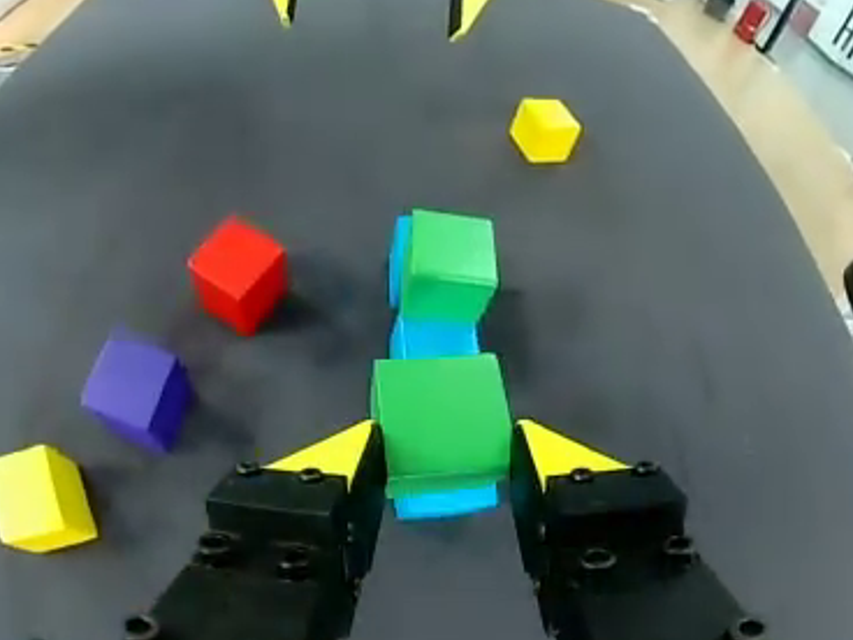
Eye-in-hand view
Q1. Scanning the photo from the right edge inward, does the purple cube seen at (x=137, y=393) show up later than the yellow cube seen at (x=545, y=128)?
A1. Yes

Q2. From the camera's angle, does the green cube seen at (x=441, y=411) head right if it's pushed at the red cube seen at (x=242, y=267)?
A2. No

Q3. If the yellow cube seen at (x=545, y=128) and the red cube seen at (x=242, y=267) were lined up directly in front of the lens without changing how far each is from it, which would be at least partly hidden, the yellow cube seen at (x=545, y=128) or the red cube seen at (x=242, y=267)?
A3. The yellow cube

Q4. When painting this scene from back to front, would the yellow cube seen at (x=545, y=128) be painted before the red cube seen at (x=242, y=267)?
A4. Yes

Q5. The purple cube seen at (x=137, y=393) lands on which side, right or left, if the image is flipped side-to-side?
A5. Right

